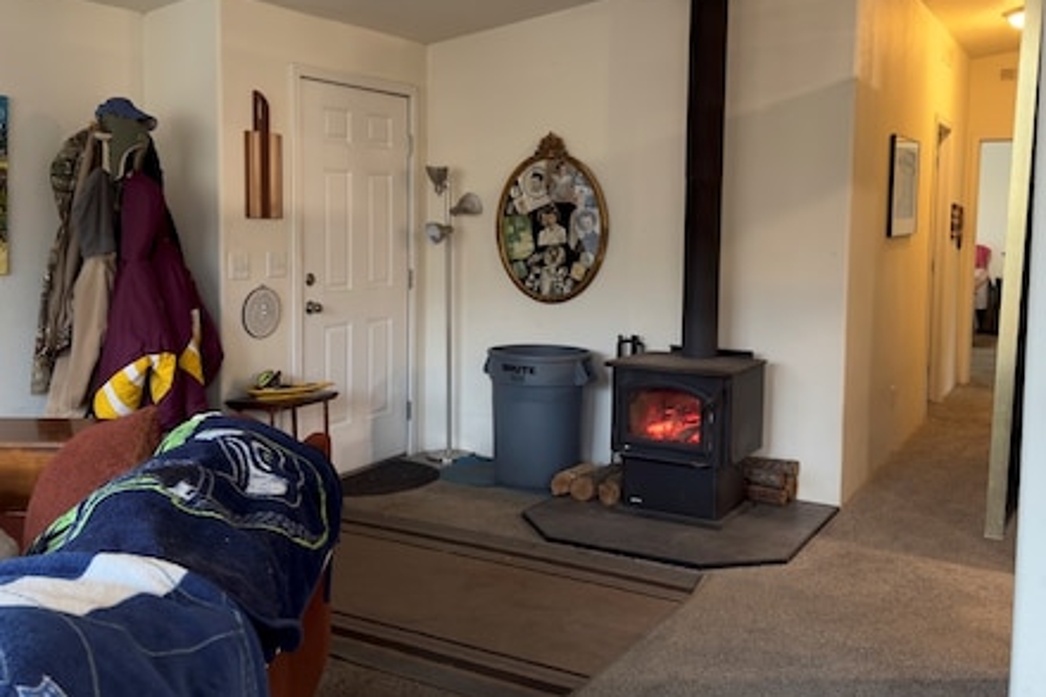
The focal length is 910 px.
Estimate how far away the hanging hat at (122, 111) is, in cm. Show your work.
Endpoints: (95, 109), (157, 120)
Real span: about 25.9 cm
Span in the image = sqrt((157 - 95)^2 + (120 - 109)^2) = 63 px
Distance = focal length * real span / span in the image = 910 * 25.9 / 63 = 374.1 cm
